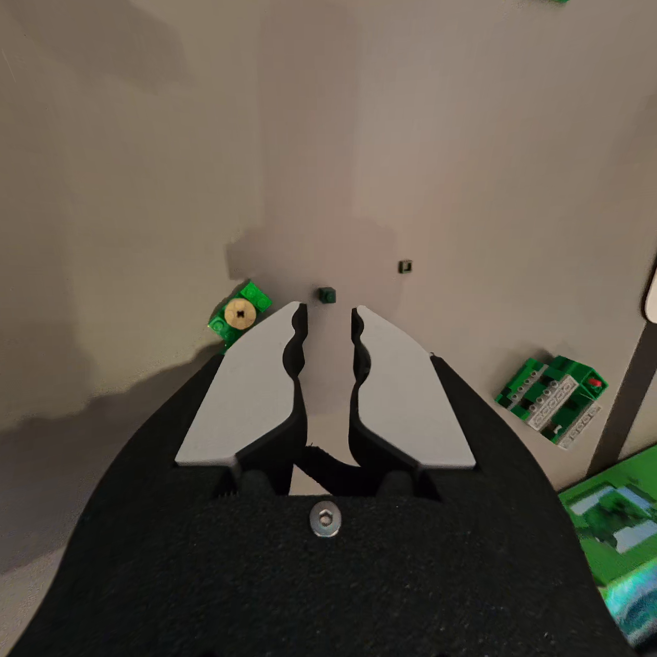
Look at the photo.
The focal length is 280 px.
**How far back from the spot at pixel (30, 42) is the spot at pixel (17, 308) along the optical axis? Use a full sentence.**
Subtracting the depth of the spot at pixel (30, 42) from that of the spot at pixel (17, 308) gives 26 mm.

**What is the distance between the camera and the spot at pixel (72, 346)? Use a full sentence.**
Relative to the camera, the spot at pixel (72, 346) sits at a depth of 146 mm.

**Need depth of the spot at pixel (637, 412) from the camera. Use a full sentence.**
The estimated depth of the spot at pixel (637, 412) from the camera is 313 mm.

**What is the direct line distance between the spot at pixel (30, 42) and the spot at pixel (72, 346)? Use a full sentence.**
The vector from the spot at pixel (30, 42) to the spot at pixel (72, 346) has a length of 129 mm.

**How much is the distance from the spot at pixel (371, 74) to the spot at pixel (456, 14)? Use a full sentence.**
The vector from the spot at pixel (371, 74) to the spot at pixel (456, 14) has a length of 54 mm.

